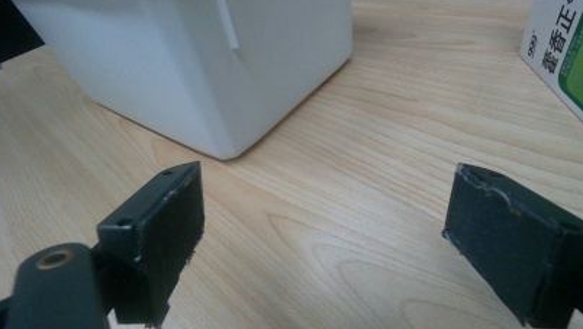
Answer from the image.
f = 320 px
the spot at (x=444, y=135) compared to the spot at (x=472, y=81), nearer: The spot at (x=444, y=135).
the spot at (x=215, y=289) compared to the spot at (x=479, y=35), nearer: The spot at (x=215, y=289).
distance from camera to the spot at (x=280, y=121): 22.8 centimetres.
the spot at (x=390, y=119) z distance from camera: 20.6 centimetres.
